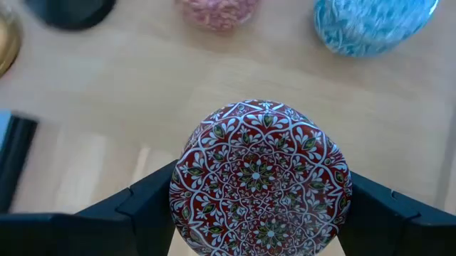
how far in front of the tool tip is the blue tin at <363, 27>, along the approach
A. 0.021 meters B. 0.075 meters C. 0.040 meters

C

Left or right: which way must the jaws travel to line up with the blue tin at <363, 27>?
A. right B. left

A

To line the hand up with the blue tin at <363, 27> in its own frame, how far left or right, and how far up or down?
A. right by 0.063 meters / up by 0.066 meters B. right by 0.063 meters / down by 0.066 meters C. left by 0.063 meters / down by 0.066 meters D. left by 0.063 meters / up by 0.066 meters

A

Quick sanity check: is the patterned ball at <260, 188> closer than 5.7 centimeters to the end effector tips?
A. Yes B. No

A

